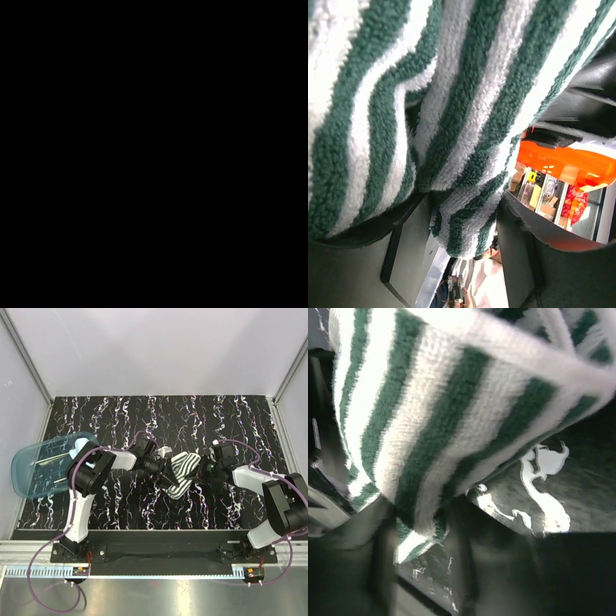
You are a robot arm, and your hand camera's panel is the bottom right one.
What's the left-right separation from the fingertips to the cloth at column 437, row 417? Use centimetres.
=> 0.5 cm right.
